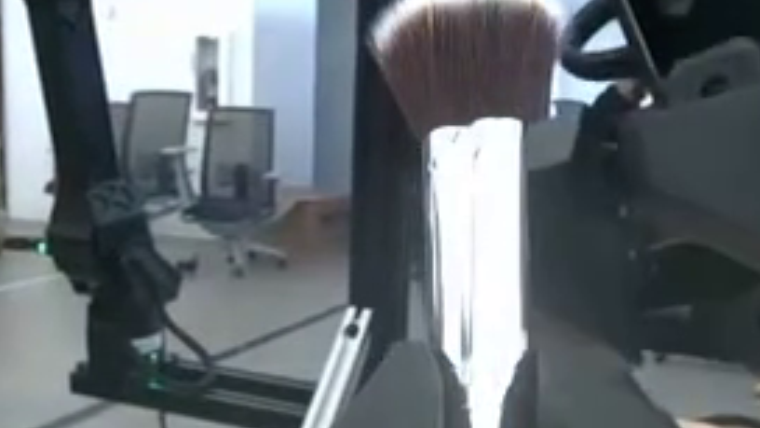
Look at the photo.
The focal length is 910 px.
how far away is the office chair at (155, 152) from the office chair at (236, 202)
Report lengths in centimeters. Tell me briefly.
Somewhere around 50.0 cm.

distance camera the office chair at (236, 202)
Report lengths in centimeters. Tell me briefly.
Roughly 460.4 cm from the viewpoint.

